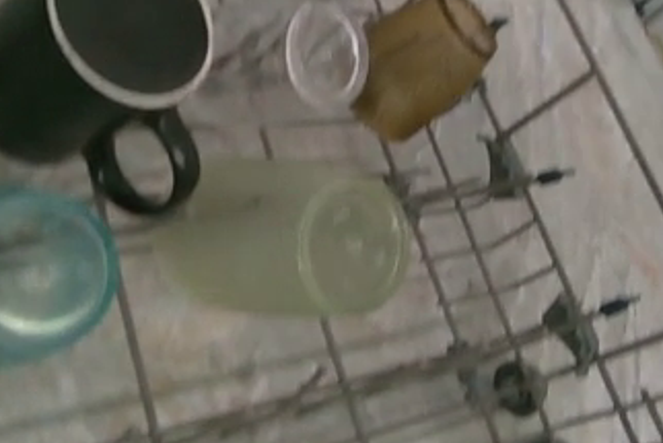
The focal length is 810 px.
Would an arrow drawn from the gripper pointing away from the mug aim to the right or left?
right
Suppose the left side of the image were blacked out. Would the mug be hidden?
yes
